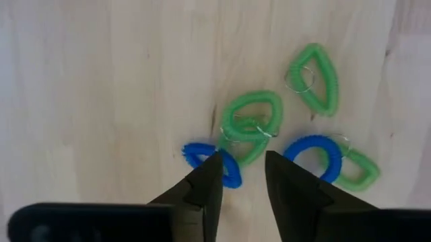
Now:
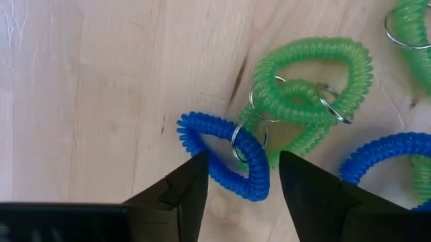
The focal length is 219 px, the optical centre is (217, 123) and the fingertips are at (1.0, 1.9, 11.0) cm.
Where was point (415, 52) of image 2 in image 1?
[302, 93]
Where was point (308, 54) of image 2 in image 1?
[249, 101]
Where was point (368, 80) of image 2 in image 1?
[281, 111]
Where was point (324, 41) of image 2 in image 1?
[256, 93]
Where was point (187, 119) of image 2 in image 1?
[187, 147]
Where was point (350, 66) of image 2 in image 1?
[272, 104]
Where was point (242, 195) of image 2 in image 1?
[227, 185]
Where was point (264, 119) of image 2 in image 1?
[231, 141]
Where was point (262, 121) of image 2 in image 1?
[230, 142]
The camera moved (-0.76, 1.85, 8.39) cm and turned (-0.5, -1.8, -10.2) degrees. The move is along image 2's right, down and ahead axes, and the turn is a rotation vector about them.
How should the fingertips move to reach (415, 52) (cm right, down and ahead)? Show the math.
In image 1: (302, 93)
Lens distortion: small
Corrected for the turn = (302, 93) rotated by (0.5, 1.8, 10.2) degrees = (314, 107)
Disparity in x = 314 - 415 = -101 px
Pixels from centre = 314 - 217 = 97 px
Depth = (focal length * move right - pixels from centre * move ahead) / disparity = (219 * (-0.76) - 97 * 8.39) / (-101) = (-166.44 - 813.83) / (-101) = -980.27 / (-101) = 9.7 cm
Right of the camera = (x - centre x) * depth / focal length = (415 - 217) * 9.7 / 219 = 8.8 cm
Down from the camera = (y - centre y) * depth / focal length = (52 - 123) * 9.7 / 219 = -3.1 cm
From the fingertips = (right, down, depth) - fingertips = (8.8, -3.1, 9.7) - (1.0, 1.9, 11.0) = (7.8, -5.0, -1.3) cm
Between the fingers? no
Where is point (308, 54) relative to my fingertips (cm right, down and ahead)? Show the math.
In image 1: (249, 101)
Lens distortion: small
Corrected for the turn = (249, 101) rotated by (0.5, 1.8, 10.2) degrees = (260, 106)
Disparity in y = 106 - 54 = 52 px
Pixels from centre = 106 - 123 = -17 px
Depth = (focal length * move down - pixels from centre * move ahead) / disparity = (219 * 1.85 - (-17) * 8.39) / 52 = (405.15 - (-142.63)) / 52 = 547.78 / 52 = 10.5 cm
Right of the camera = (x - centre x) * depth / focal length = (308 - 217) * 10.5 / 219 = 4.4 cm
Down from the camera = (y - centre y) * depth / focal length = (54 - 123) * 10.5 / 219 = -3.3 cm
From the fingertips = (right, down, depth) - fingertips = (4.4, -3.3, 10.5) - (1.0, 1.9, 11.0) = (3.4, -5.2, -0.5) cm
Between the fingers? no
